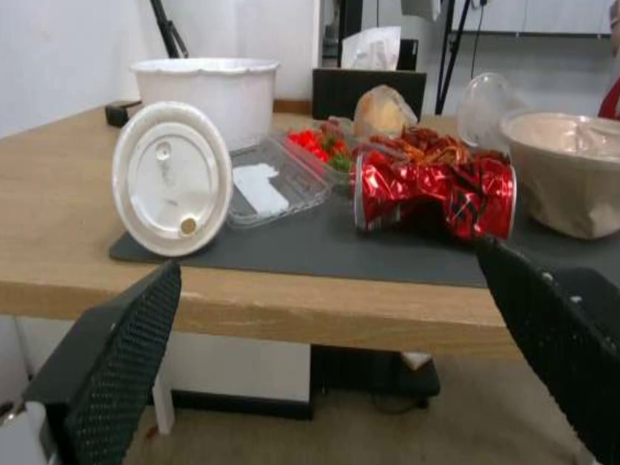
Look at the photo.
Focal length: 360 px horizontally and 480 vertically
Measured from the camera, point 537,422 is 1.14m away.
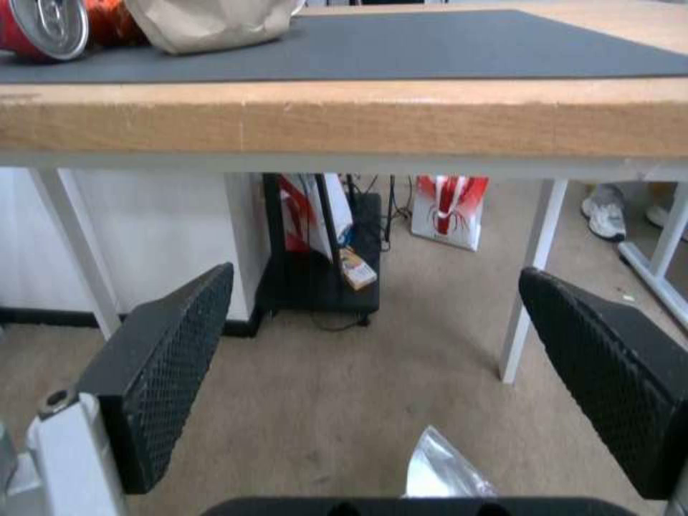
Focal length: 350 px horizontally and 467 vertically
Measured from the camera, point 187,226 is 0.99m away.
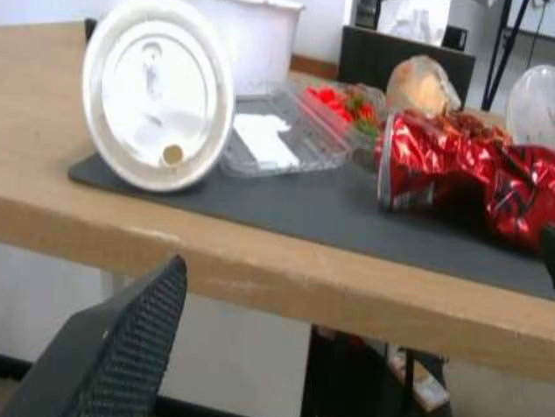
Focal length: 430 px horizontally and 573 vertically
Measured from the camera, point 22,81 is 0.43m away.
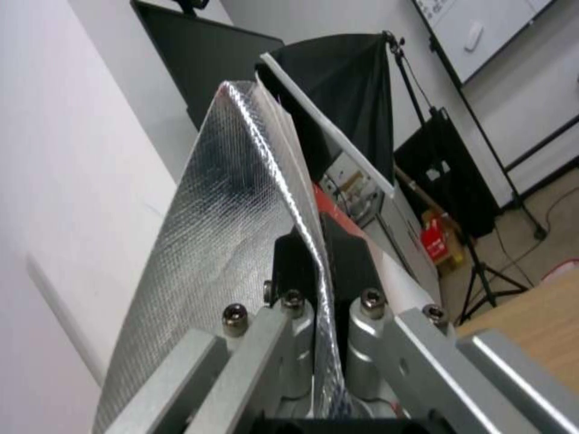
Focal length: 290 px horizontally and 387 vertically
Measured from the camera, point 472,93 is 2.24m away.
